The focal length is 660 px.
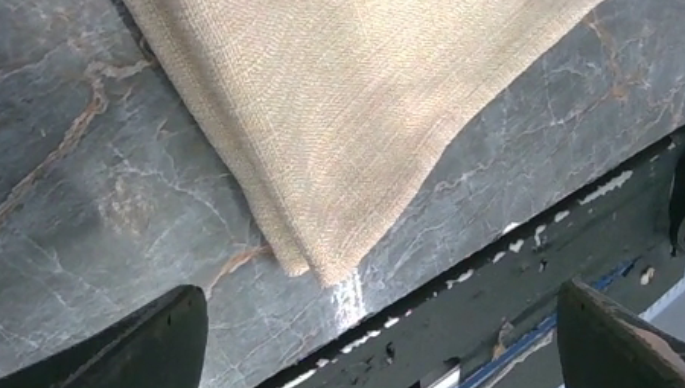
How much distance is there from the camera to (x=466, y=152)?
24.5 cm

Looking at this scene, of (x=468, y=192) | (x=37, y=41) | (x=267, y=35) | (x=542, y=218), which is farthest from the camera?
(x=542, y=218)

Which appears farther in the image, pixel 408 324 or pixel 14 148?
pixel 408 324

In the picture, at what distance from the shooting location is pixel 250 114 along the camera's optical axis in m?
0.168

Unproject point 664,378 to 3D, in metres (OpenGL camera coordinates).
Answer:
(0.045, -0.026, -0.088)

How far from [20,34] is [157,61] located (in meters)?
0.030

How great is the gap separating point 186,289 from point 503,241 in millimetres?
173

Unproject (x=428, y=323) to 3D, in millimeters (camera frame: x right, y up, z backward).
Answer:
(35, -53, -264)

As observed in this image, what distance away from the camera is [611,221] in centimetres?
33.9

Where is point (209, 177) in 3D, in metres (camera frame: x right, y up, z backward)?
(-0.035, 0.004, -0.180)

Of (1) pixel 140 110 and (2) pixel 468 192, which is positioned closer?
(1) pixel 140 110

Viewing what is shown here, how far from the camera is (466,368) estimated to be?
293 mm

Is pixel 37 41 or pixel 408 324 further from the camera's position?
pixel 408 324

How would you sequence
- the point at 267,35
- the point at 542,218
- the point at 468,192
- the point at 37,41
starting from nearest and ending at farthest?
1. the point at 37,41
2. the point at 267,35
3. the point at 468,192
4. the point at 542,218

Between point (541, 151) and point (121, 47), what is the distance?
182mm

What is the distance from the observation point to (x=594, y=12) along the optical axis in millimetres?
269

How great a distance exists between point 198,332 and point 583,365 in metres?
0.081

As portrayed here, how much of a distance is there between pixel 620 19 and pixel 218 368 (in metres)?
0.221

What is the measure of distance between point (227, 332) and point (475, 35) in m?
0.125

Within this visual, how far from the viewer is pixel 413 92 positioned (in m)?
0.208

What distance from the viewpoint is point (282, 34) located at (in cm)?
16.9

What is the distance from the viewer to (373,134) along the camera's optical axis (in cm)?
19.9

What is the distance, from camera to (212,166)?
0.180 m
